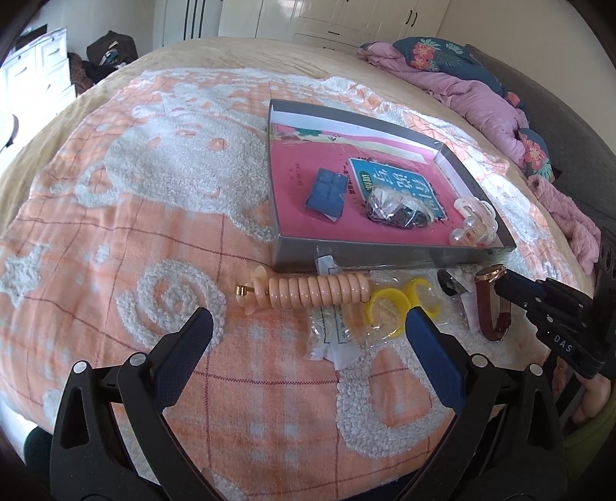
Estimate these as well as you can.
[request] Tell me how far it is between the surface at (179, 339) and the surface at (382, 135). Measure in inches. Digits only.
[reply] 14.3
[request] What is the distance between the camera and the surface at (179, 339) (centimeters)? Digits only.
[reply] 7.6
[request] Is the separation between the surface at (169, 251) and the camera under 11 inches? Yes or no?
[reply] yes
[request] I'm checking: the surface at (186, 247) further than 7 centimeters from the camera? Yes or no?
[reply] yes
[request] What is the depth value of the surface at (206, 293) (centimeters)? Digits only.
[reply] 14.0
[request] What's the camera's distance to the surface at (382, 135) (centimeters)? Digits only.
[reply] 32.5
